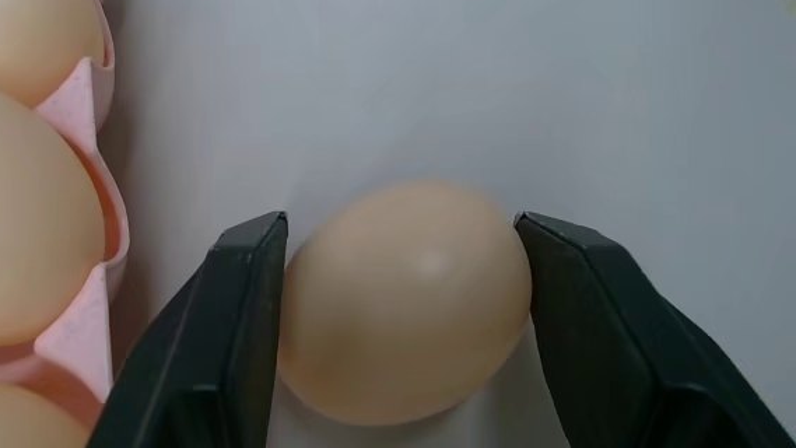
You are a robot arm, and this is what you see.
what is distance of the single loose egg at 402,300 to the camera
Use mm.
82 mm
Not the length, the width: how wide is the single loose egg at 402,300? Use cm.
4.0 cm
